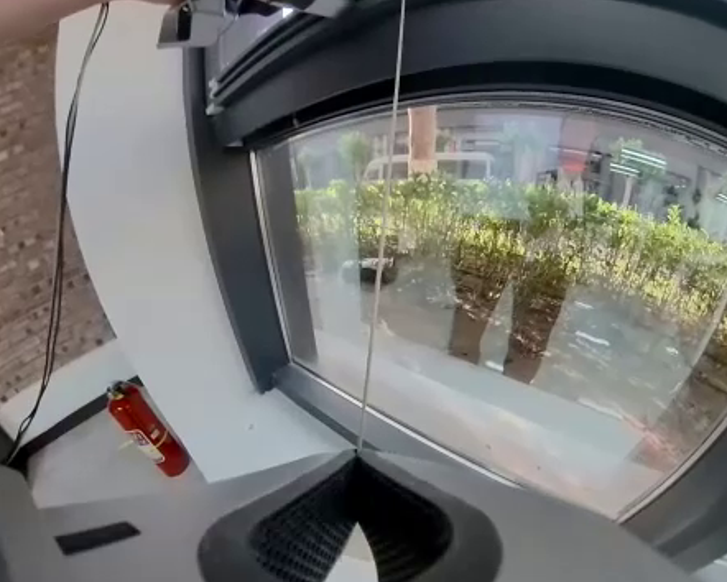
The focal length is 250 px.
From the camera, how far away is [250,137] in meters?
0.43

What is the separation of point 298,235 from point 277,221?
0.06m

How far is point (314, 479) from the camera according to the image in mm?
76

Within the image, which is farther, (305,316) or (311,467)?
(305,316)

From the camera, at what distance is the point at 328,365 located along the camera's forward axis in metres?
0.63

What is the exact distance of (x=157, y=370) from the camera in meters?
0.44

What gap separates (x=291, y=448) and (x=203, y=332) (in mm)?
343

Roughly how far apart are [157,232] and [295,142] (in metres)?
0.32

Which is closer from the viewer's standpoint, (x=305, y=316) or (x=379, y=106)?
(x=379, y=106)

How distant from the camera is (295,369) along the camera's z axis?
2.194 ft

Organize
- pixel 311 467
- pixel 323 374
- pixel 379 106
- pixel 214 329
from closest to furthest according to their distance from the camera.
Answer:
pixel 311 467, pixel 379 106, pixel 214 329, pixel 323 374

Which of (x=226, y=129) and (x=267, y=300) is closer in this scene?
(x=226, y=129)

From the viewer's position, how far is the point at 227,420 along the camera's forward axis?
57.5 cm

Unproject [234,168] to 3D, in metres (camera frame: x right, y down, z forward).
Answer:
(-0.267, -0.264, 0.473)

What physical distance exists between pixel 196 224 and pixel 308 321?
35.4 centimetres

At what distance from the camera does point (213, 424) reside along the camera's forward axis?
559mm

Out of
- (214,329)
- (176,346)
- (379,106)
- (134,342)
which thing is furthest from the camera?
(214,329)

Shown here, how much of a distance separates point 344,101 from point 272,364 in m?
0.62

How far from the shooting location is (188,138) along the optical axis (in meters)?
0.41

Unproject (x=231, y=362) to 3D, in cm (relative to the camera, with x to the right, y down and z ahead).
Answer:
(-35.0, 18.1, 58.8)

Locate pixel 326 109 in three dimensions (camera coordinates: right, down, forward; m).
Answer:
(-0.049, -0.248, 0.305)

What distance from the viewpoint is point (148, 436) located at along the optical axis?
59.1 centimetres

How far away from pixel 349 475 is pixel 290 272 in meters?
0.56
